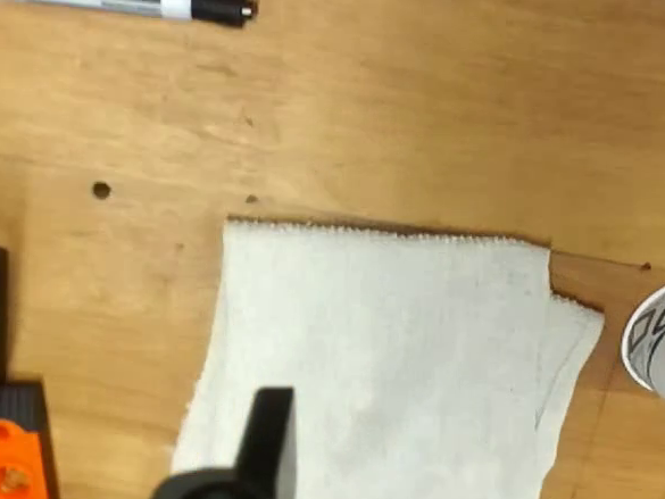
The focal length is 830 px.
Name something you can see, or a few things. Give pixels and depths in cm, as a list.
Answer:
- towel (390, 388): 46.6 cm

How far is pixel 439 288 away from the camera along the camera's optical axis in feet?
1.441

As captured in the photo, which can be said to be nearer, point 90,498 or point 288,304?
point 288,304

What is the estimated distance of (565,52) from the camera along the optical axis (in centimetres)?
41.1

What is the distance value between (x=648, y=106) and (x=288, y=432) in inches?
13.48

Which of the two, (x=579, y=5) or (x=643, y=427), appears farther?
(x=643, y=427)

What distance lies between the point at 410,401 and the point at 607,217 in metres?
0.148

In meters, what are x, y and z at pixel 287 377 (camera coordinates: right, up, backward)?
(-0.025, -0.072, -0.462)

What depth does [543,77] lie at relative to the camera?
41.5 cm

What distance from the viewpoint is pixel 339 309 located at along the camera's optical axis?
0.449 meters

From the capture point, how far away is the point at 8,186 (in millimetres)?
440

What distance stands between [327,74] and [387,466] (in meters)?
0.225

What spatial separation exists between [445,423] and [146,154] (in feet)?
0.724

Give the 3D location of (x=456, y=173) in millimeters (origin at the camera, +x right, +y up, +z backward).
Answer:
(64, 39, -431)

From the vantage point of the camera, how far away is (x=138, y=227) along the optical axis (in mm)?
445

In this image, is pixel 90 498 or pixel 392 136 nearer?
pixel 392 136

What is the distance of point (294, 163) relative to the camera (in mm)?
432

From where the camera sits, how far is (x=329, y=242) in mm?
437
